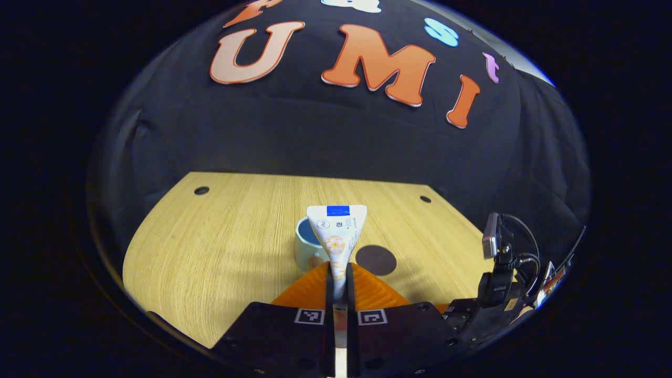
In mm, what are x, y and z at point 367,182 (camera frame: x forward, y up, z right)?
(743, 52, 142)

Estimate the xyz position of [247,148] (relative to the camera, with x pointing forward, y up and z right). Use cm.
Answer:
(54.4, 18.7, -33.0)

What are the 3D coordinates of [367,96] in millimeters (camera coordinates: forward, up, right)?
(483, 373, 107)

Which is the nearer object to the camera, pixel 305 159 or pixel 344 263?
pixel 344 263

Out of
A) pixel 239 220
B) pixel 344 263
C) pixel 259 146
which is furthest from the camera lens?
pixel 259 146

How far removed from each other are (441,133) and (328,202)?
2.011 ft

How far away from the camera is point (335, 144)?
1.913ft

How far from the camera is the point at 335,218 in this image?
0.463 ft

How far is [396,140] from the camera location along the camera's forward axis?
609mm

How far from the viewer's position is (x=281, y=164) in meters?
0.61

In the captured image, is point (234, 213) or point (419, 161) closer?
point (234, 213)

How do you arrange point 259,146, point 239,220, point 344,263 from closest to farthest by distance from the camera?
point 344,263 → point 239,220 → point 259,146

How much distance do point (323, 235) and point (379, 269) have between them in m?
0.28

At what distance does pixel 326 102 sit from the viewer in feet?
1.58

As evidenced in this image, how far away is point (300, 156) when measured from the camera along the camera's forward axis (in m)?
0.59

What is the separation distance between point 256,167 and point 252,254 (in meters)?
0.41

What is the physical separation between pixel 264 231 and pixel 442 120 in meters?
0.83

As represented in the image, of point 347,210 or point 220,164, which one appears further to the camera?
point 220,164

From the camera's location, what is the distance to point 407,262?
357 mm

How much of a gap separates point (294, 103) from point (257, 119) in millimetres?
141

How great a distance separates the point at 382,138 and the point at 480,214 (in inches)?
36.03

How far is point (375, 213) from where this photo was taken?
543 mm

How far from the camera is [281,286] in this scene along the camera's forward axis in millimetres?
258
